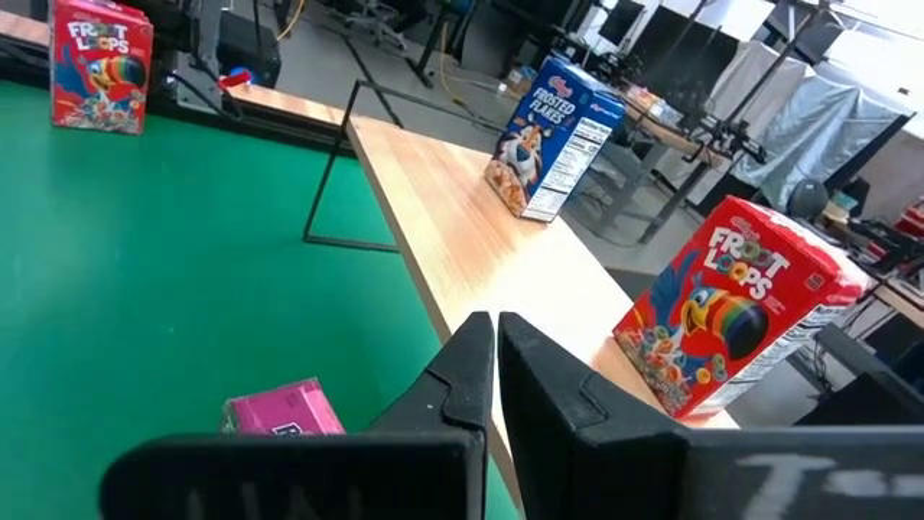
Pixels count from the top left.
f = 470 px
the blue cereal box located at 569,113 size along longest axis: 12 cm
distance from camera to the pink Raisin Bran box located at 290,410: 20 cm
